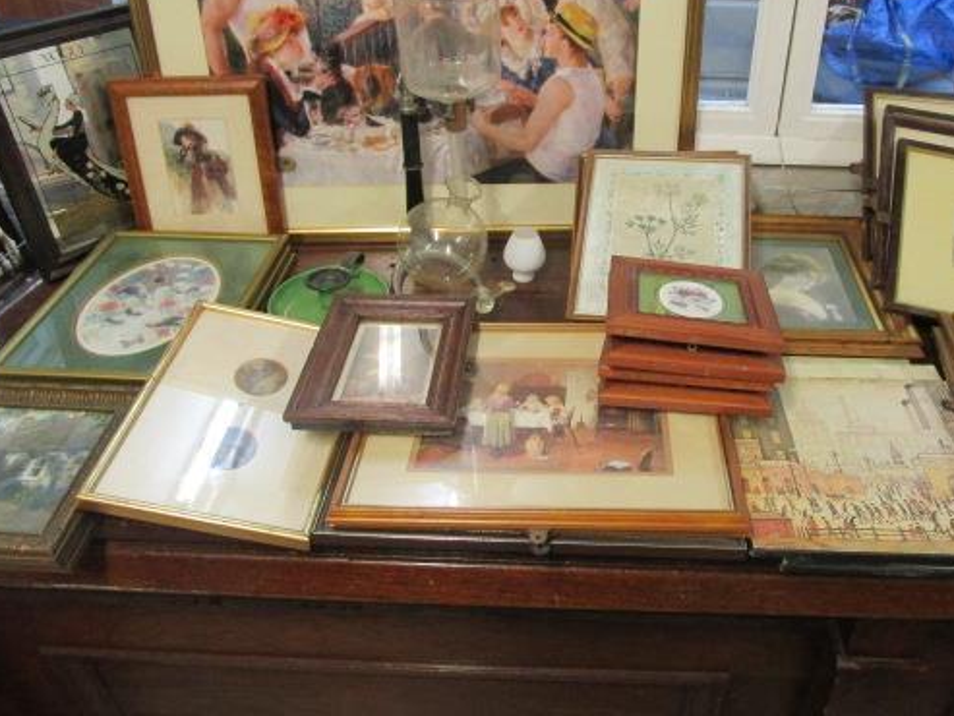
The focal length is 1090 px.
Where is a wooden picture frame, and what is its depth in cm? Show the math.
Pixel: (542, 459)
Edges: (345, 459), (728, 451)
Size in pixels = sqrt((728 - 345)^2 + (459 - 451)^2) = 383 px
Real size: about 48.0 cm
Depth = focal length * real size / size in pixels = 1090 * 48.0 / 383 = 136.6 cm
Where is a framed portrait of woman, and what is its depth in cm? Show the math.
Pixel: (198, 153)
Edges: (126, 80), (273, 231)
Size in pixels = sqrt((273 - 126)^2 + (231 - 80)^2) = 211 px
Real size: about 33.1 cm
Depth = focal length * real size / size in pixels = 1090 * 33.1 / 211 = 171.0 cm
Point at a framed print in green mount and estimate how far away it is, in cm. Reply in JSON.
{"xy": [138, 302], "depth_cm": 162.8}
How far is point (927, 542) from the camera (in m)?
1.284
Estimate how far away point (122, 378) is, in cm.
150.0
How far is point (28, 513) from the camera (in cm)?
131.7
